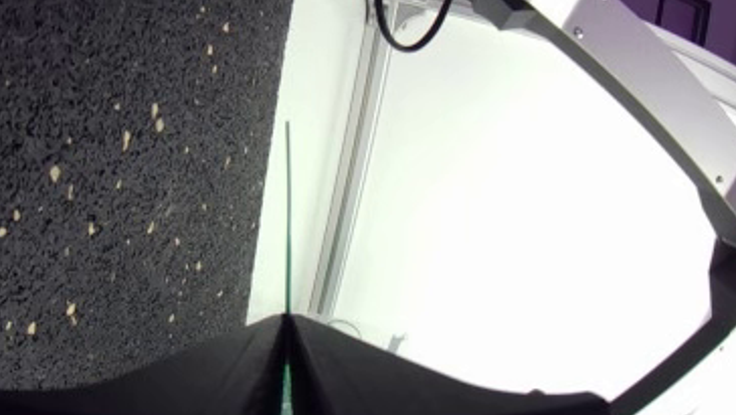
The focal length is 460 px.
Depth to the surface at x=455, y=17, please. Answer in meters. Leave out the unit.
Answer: 0.616
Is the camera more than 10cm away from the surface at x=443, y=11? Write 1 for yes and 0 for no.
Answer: 1
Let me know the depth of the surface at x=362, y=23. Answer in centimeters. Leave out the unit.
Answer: 59.3
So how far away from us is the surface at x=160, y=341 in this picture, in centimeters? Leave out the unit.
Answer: 23.1
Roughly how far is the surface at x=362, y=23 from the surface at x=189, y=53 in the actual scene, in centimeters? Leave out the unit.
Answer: 45.3
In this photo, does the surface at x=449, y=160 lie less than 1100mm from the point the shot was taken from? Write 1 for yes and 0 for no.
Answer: 1
